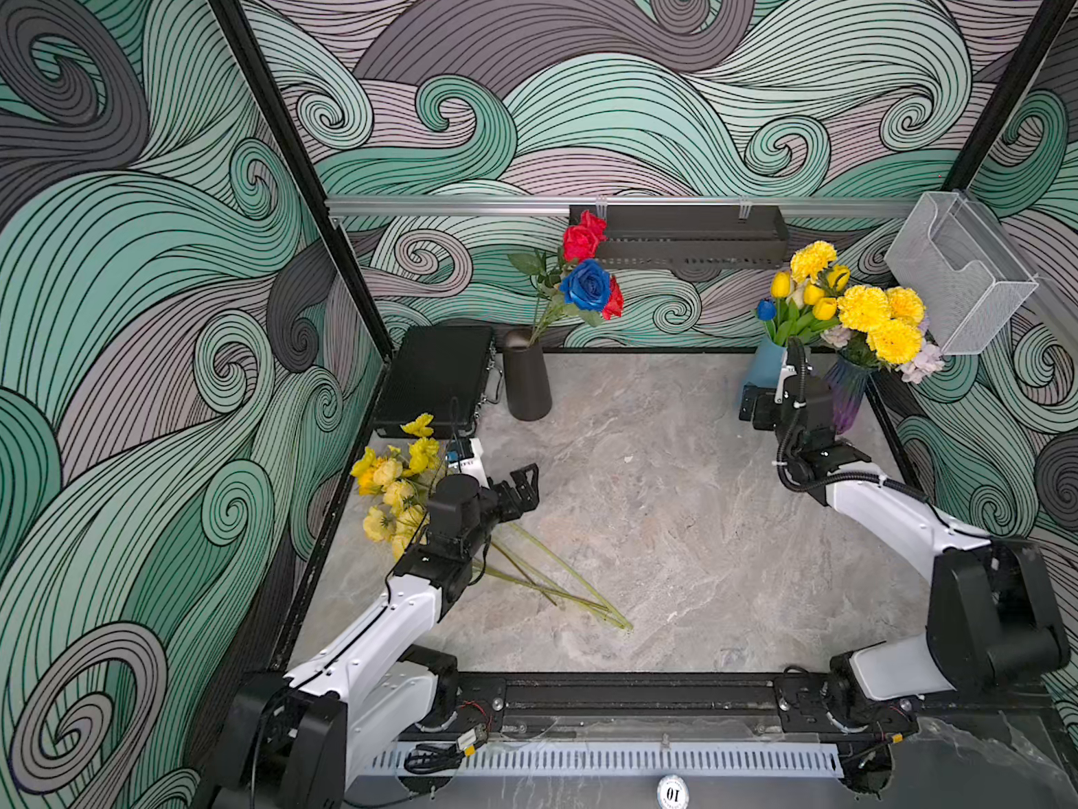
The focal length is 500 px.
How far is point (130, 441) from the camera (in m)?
0.599
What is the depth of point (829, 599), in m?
0.855
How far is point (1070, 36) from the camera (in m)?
0.729
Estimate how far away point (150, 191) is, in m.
0.618
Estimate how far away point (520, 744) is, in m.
0.720
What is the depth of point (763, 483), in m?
1.000
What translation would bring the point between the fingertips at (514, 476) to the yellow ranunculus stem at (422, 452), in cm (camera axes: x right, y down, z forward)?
-19.7, -2.9, 10.4
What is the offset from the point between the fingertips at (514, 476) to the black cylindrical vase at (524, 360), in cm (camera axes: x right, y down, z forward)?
-0.1, -20.8, 12.4
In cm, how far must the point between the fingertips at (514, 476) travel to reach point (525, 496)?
10.0
